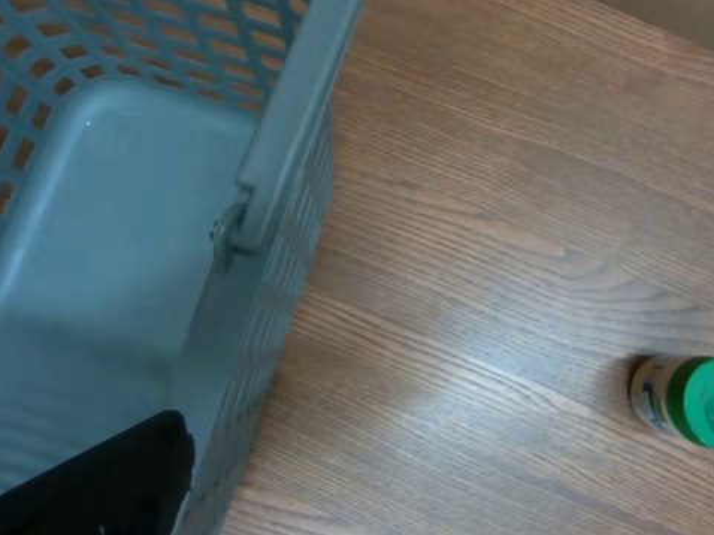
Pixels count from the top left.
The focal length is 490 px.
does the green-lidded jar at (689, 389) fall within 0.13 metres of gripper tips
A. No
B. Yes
A
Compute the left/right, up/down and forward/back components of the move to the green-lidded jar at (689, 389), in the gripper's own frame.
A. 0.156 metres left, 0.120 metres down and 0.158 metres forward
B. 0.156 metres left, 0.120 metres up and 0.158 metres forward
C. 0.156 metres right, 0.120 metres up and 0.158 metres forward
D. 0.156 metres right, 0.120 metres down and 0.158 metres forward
D
